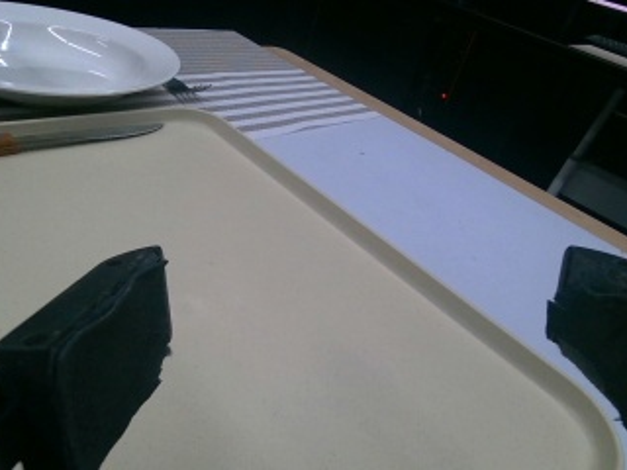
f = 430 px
Q: distance between the spot at column 573, row 181 and the spot at column 424, row 422, in m? Just the number. Answer: 1.687
Please tell me the depth of the bare tray at column 302, row 243 as seen from the camera. Measure in m. Just the number. Answer: 0.275
Compute the depth of the spot at column 8, row 237 in camera coordinates. Measure in m. Just the number. Answer: 0.220
How much is the distance from the bare tray at column 302, row 243 to the spot at column 8, row 237, in m? Just the number. Answer: 0.159
What's the distance from my viewpoint to the spot at column 424, row 422, in m? Just the number. Answer: 0.192
If I'm looking through this camera, how far away is the spot at column 610, row 435, in m? Just the number. Answer: 0.195
Distance of the spot at column 571, row 177 from the lens, in m? Just the number. Answer: 1.572
